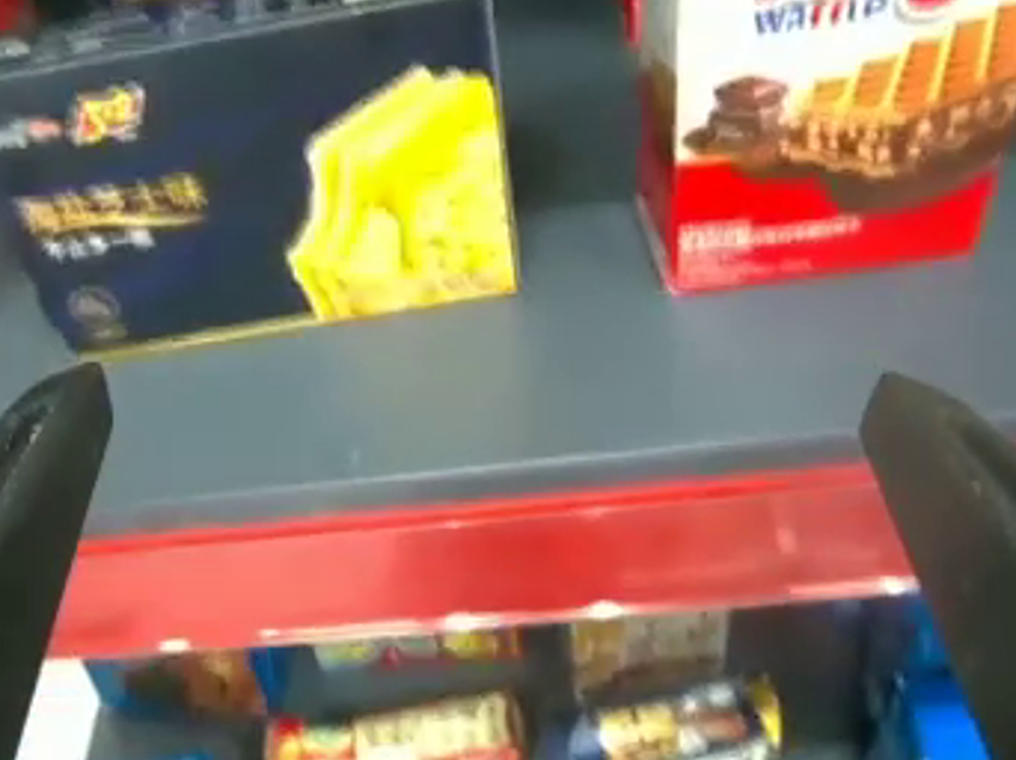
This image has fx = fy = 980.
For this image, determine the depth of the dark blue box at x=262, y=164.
Approximately 0.294 metres.
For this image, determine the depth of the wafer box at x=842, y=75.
Approximately 0.266 metres.
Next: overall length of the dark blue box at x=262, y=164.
Approximately 0.156 metres.
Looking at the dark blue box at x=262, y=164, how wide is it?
Approximately 0.107 metres.
